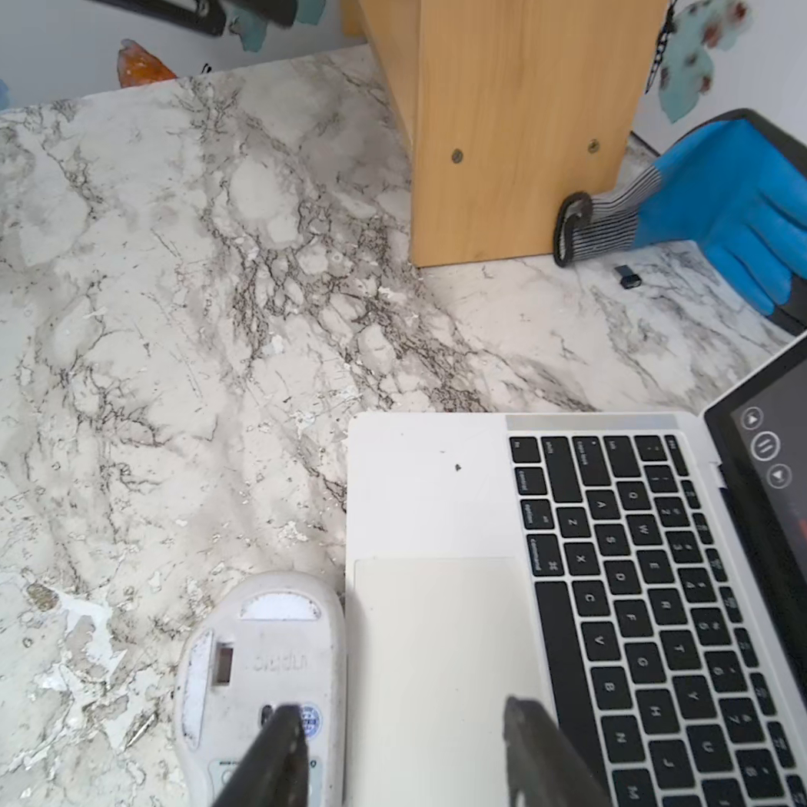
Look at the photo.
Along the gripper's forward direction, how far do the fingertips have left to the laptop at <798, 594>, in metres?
0.131 metres
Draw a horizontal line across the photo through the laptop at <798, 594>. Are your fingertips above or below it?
below
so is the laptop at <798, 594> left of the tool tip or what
no
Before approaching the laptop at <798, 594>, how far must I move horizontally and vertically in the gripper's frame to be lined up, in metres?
right by 0.193 metres / down by 0.084 metres
